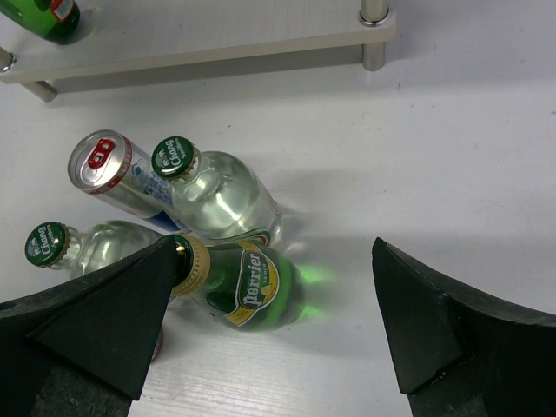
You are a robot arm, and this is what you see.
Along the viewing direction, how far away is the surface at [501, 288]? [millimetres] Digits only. 284
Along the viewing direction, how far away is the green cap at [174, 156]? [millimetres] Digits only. 196
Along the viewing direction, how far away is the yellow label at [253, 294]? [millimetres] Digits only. 206
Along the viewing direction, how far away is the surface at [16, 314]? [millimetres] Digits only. 68
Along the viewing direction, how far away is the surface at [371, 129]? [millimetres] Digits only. 359
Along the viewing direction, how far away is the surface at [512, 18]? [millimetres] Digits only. 362
